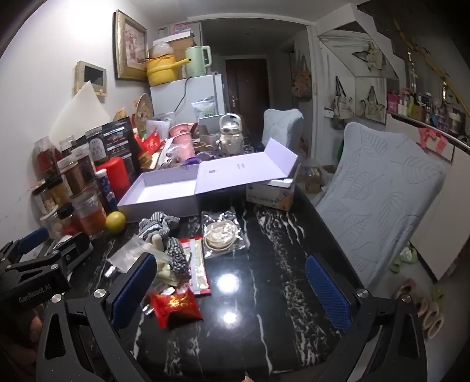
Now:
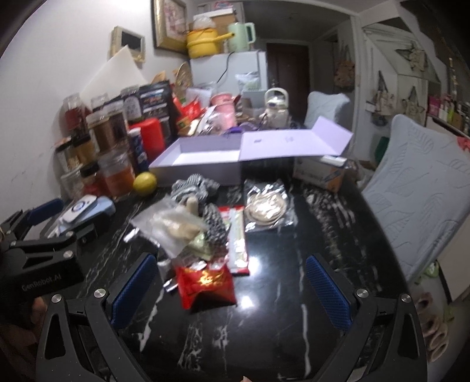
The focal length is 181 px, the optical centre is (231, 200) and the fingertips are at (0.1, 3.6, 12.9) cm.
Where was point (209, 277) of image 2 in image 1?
[176, 300]
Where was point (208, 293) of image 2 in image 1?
[177, 313]
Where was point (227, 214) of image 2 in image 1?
[187, 245]
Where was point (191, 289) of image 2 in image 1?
[164, 311]
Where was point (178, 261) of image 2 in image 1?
[151, 289]
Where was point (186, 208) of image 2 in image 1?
[152, 244]
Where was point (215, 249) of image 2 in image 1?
[180, 277]
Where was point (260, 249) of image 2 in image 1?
[218, 272]
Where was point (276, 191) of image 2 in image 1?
[229, 219]
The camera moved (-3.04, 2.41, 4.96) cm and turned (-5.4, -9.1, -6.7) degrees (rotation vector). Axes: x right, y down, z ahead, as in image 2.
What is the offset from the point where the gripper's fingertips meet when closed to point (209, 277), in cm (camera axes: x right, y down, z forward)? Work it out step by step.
In image 1: (176, 300)
Lens distortion: too large to triangulate
Depth ≈ 19.4 cm
Right of the camera ≈ -2.6 cm
Down from the camera ≈ 8.9 cm
Offset = (right, down, depth) - fingertips = (-2.6, 8.9, 19.4) - (0.1, 3.6, 12.9) = (-2.7, 5.3, 6.5) cm
Would closing now pinch that exact spot? no
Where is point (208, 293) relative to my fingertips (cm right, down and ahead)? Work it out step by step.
In image 1: (177, 313)
Lens distortion: too large to triangulate
Depth ≈ 18.9 cm
Right of the camera ≈ -2.7 cm
Down from the camera ≈ 10.8 cm
Offset = (right, down, depth) - fingertips = (-2.7, 10.8, 18.9) - (0.1, 3.6, 12.9) = (-2.8, 7.2, 6.0) cm
Would closing now pinch that exact spot? no
